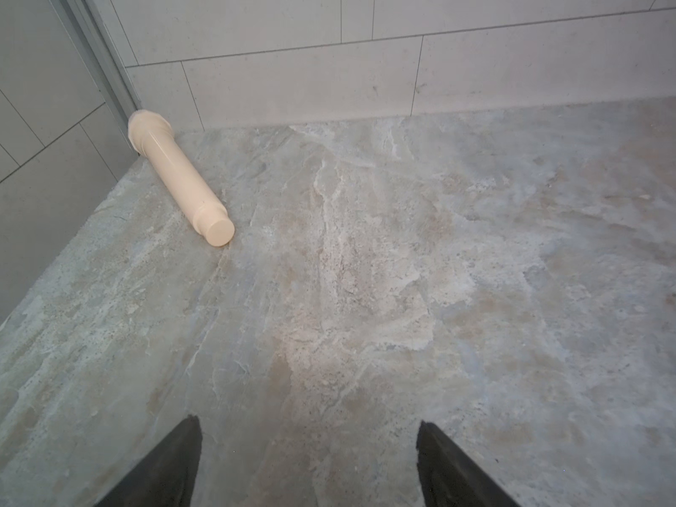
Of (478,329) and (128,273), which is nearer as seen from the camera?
(478,329)

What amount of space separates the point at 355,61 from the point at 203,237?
0.955ft

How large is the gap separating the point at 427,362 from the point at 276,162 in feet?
0.83

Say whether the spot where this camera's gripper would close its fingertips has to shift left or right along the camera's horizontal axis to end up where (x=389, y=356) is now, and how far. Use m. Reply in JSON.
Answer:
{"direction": "right", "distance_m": 0.042}

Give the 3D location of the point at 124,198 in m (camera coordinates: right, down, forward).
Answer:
(-0.236, -0.056, 0.290)

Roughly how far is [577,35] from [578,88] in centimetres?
5.9

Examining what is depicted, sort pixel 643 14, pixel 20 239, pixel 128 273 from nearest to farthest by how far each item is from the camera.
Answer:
pixel 128 273
pixel 20 239
pixel 643 14

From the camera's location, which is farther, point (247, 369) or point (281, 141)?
point (281, 141)

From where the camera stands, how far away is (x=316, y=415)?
0.15 metres

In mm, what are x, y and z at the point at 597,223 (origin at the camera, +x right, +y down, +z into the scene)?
(198, -21, 245)

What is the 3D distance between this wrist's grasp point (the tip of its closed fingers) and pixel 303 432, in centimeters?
6.4

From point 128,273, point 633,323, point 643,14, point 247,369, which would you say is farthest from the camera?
point 643,14

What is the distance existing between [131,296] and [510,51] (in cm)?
48.5

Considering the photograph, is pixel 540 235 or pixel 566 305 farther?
pixel 540 235

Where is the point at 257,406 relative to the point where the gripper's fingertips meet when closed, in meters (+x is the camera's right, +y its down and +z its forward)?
(-0.034, 0.026, 0.063)

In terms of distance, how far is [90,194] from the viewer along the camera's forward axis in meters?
0.34

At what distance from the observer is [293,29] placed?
0.35 metres

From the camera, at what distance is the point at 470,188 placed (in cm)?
28.1

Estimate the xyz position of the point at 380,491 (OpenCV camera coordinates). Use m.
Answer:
(0.019, 0.104, 0.129)

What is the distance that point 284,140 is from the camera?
14.19 inches

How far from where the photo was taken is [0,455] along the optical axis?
0.435 feet

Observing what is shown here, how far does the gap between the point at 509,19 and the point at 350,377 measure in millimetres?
418

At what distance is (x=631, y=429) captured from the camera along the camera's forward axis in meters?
0.15

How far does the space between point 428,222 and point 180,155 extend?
0.842ft

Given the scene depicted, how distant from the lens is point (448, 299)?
0.20 metres

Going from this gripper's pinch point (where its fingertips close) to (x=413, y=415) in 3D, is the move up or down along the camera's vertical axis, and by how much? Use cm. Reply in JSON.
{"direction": "down", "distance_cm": 2.5}

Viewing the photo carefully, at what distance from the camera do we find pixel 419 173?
299 mm
